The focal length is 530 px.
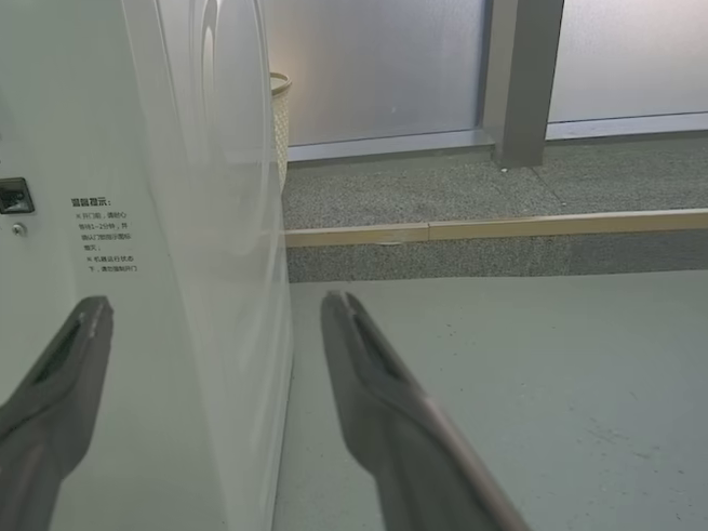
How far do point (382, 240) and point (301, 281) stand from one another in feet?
0.575

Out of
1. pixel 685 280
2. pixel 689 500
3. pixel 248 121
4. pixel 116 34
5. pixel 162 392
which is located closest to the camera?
pixel 116 34

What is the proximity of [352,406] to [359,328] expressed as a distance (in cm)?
1.4

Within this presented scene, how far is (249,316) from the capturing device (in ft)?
1.590

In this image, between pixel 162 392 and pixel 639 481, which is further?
pixel 639 481

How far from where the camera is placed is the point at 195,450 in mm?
361

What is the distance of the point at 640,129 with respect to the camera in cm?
124.1

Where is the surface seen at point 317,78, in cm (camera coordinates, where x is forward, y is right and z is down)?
(116.5, -7.8, -40.8)

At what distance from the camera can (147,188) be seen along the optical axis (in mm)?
260

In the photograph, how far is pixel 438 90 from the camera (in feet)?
3.942

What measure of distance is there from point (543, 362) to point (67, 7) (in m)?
0.824

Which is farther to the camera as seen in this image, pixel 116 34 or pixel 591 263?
pixel 591 263

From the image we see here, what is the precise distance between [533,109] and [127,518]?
3.400ft

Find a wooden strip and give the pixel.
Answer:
(597,224)

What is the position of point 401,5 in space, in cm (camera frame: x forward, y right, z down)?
(110.1, 9.5, -52.2)

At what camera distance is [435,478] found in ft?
0.252

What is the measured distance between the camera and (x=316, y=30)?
1.111 metres

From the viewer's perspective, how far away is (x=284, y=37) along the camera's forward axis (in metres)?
1.109
